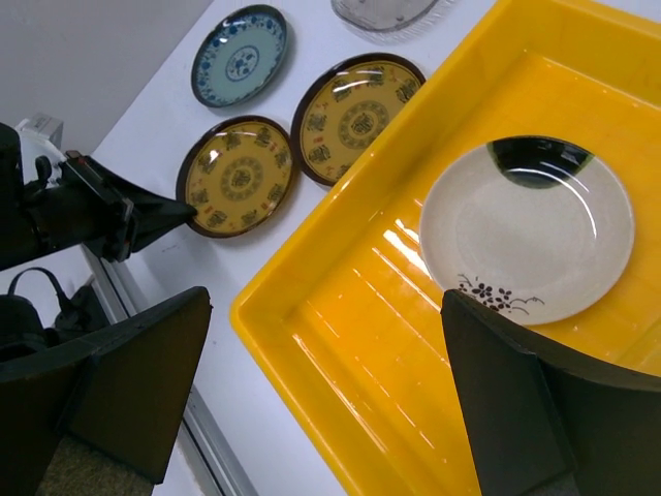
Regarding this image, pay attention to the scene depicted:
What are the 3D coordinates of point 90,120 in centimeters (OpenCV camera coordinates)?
(-36.9, -18.5, 59.4)

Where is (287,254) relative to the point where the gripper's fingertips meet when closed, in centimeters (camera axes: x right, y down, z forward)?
(-3.8, -1.1, 19.3)

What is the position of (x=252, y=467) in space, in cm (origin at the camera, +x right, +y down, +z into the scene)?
(-8.0, 20.4, 36.8)

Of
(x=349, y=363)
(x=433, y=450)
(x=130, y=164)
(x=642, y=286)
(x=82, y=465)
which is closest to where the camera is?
(x=82, y=465)

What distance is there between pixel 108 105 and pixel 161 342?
0.615m

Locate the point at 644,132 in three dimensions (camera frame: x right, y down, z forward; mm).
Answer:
(231, -85, 303)

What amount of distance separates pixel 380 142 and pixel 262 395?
25.5 centimetres

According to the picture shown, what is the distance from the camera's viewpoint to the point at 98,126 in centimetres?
60.6

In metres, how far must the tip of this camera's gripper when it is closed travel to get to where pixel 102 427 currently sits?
0.081

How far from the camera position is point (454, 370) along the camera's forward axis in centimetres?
13.2

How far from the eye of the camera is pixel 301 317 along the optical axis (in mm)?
380

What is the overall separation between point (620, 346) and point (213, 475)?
0.363m

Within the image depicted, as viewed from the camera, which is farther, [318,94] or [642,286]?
[318,94]

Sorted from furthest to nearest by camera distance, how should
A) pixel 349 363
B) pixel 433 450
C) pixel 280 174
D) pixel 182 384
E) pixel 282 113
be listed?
pixel 282 113
pixel 280 174
pixel 349 363
pixel 433 450
pixel 182 384

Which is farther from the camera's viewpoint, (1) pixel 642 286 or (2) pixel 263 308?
(2) pixel 263 308

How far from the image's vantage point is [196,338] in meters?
0.137

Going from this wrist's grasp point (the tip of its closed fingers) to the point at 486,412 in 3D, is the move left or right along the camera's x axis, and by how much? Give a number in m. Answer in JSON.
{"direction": "right", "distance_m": 0.044}

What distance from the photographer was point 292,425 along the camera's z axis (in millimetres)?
362

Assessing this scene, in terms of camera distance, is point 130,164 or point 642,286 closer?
point 642,286

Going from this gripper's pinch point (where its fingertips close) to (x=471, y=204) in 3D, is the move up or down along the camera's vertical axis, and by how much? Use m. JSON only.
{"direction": "up", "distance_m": 0.053}

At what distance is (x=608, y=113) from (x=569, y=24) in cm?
7.5

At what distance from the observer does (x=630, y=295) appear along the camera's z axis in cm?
27.9

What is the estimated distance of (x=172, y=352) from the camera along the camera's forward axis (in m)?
0.117

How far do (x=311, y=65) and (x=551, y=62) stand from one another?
0.256 metres

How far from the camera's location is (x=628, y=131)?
30.8cm

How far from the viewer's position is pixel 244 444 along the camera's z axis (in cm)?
37.7

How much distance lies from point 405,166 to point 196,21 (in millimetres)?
450
